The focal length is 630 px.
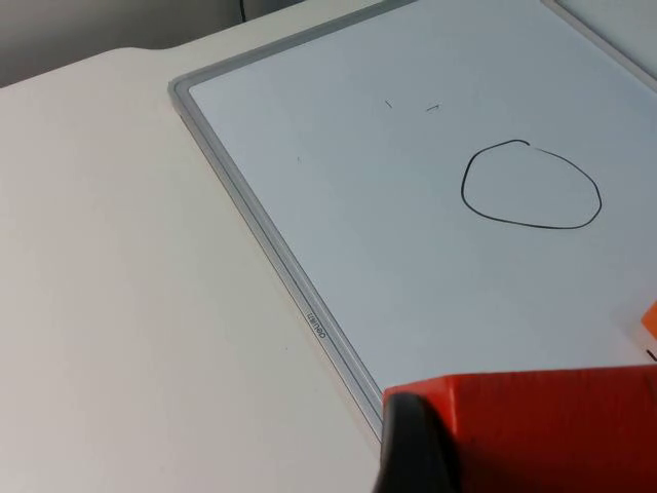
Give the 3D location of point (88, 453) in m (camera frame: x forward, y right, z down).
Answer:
(0.400, -0.153, 0.123)

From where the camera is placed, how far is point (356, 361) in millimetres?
429

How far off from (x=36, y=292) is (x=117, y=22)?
1.081 feet

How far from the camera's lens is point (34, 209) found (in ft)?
1.683

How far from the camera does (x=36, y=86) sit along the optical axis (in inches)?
23.53

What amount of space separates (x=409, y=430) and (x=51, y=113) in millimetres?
572

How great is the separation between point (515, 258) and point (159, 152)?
309 millimetres

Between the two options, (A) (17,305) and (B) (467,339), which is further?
(A) (17,305)

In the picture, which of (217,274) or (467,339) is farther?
(217,274)

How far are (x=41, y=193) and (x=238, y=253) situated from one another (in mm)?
178

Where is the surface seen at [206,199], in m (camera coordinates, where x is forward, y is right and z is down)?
(0.514, -0.102, -0.048)

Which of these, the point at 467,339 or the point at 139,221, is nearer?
the point at 467,339

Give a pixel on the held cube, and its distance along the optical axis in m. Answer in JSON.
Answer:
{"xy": [554, 425], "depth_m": 0.112}

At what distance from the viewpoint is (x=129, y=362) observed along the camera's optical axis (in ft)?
1.427

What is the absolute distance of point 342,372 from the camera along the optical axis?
42.5 centimetres

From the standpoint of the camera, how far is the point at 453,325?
17.39 inches

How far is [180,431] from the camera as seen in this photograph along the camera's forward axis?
406 millimetres

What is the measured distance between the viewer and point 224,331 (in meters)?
0.446
